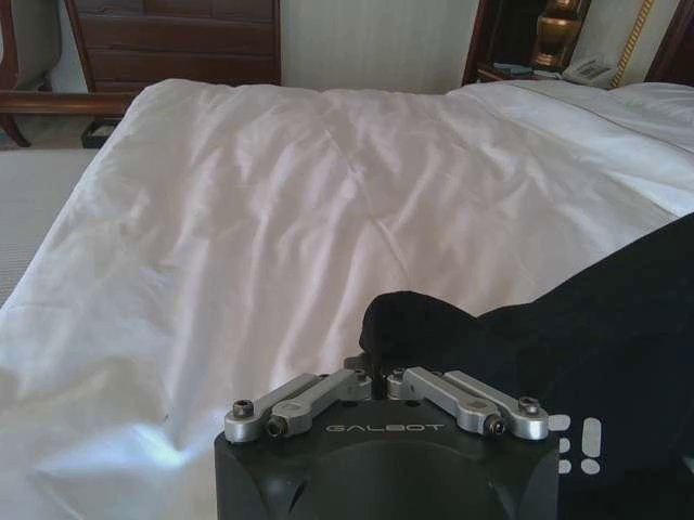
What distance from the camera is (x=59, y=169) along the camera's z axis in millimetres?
1142

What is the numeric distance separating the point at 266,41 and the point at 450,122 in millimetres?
1888

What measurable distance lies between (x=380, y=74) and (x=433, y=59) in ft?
1.479

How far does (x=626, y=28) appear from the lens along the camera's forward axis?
2063mm

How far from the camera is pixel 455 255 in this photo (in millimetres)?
628

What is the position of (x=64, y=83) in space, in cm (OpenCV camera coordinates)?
(-185.3, -119.2, 277.2)

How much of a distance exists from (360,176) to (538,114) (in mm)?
737

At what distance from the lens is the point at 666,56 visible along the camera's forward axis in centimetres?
183.6

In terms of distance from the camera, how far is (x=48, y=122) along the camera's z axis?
2.670m

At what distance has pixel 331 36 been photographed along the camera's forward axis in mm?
3119

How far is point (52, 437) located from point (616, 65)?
8.644 ft

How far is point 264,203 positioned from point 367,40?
9.721 ft

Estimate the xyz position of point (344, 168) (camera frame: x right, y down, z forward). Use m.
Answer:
(-0.008, -0.193, 0.843)

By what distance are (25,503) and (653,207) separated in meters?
1.059

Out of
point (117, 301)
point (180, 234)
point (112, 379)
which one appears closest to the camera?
point (112, 379)

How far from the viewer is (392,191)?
0.789m

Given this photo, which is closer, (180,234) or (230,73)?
(180,234)

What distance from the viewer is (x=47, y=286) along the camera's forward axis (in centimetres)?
46.5

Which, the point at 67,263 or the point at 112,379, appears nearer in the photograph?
the point at 112,379

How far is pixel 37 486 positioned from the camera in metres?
0.291

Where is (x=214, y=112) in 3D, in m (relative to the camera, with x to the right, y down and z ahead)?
(-0.343, -0.395, 1.090)

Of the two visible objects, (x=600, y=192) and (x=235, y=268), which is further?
(x=600, y=192)

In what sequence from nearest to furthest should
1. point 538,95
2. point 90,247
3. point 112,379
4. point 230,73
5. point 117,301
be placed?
point 112,379
point 117,301
point 90,247
point 538,95
point 230,73
